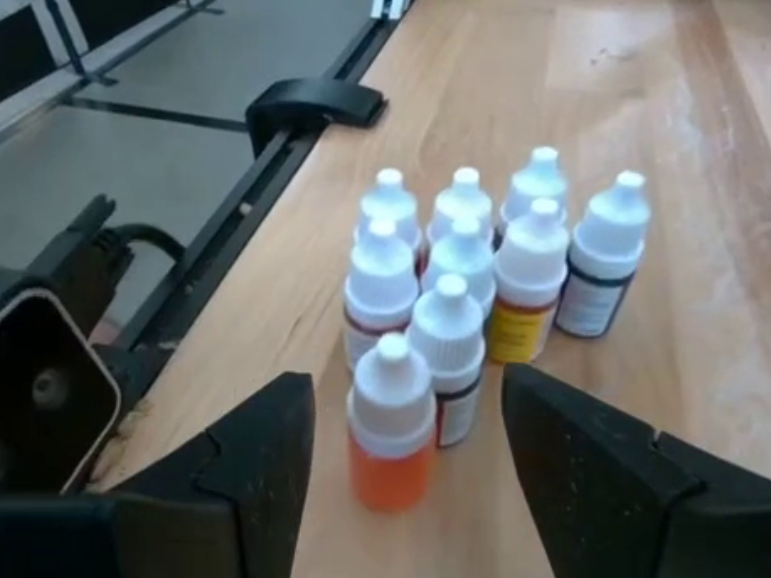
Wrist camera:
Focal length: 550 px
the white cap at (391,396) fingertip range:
1.2 centimetres
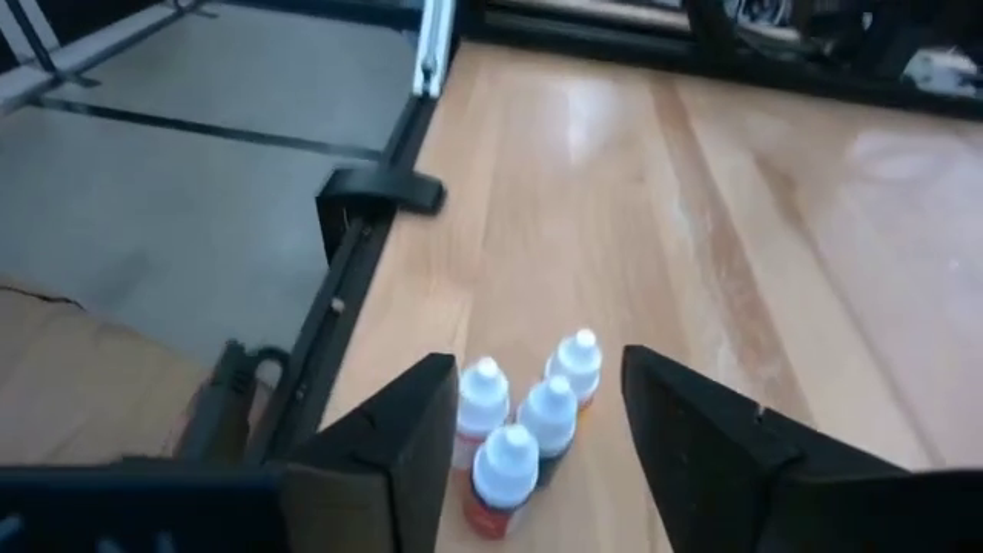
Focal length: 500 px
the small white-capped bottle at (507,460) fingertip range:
3.7 centimetres
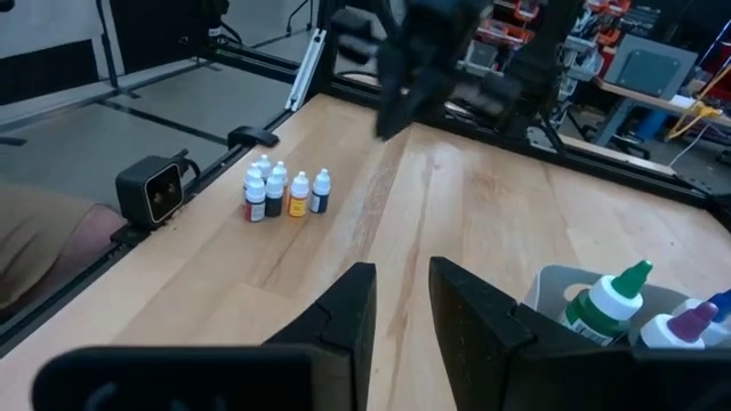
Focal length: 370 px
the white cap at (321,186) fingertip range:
28.1 centimetres
